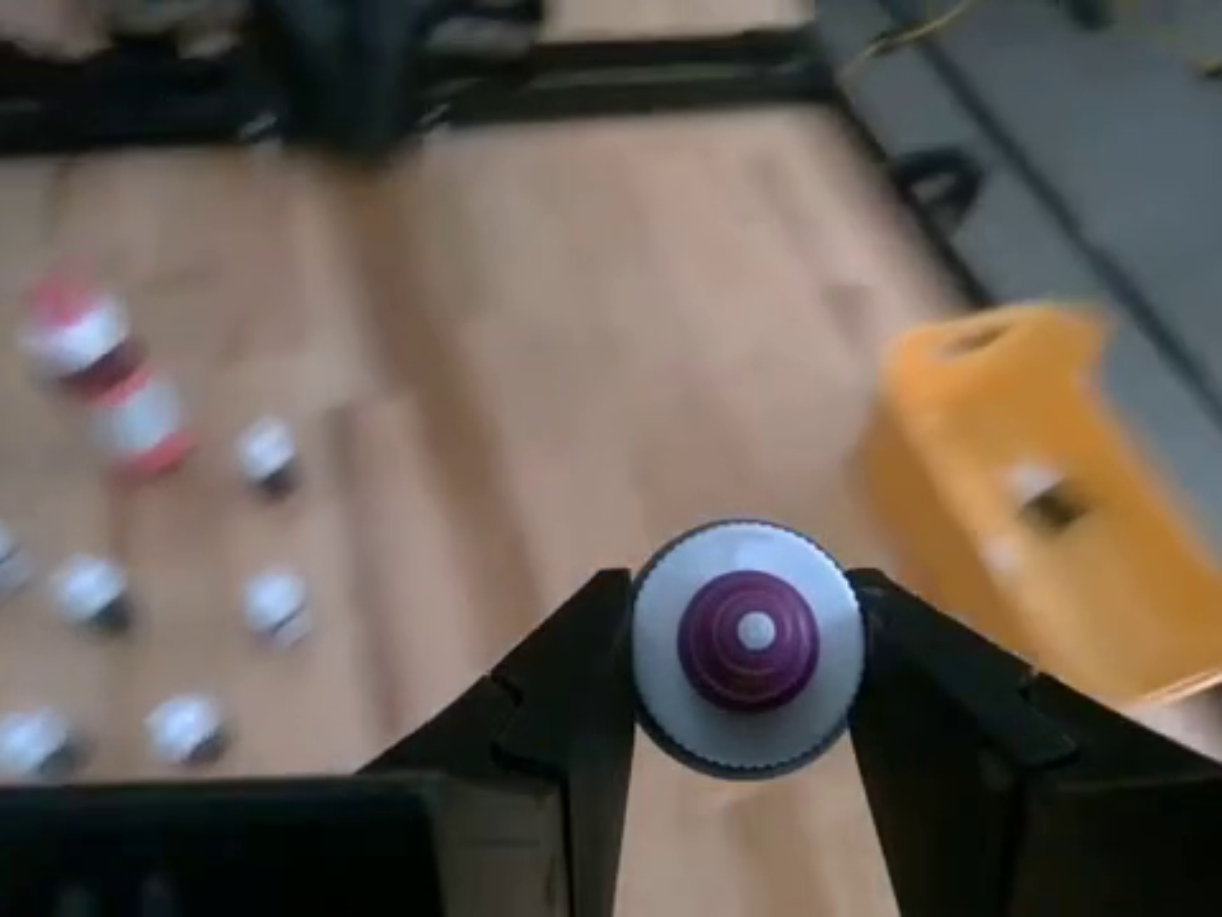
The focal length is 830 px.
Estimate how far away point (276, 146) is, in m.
0.53
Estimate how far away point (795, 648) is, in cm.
8.7
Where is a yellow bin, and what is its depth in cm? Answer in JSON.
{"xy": [1045, 538], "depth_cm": 45.8}
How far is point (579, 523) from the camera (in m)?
0.42
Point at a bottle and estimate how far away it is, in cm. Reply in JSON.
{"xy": [87, 355], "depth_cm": 32.4}
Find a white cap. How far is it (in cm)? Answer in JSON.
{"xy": [276, 589], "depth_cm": 33.2}
